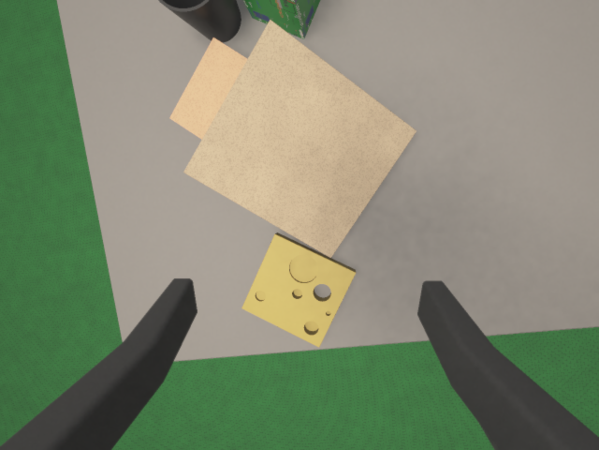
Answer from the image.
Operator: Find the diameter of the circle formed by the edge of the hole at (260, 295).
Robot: 1.4 cm.
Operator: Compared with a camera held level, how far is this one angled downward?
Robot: 81°.
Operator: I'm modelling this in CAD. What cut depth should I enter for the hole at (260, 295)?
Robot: 0.5 cm.
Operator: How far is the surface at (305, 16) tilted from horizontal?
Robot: 90°.
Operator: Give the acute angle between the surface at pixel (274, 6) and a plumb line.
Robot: 0°.
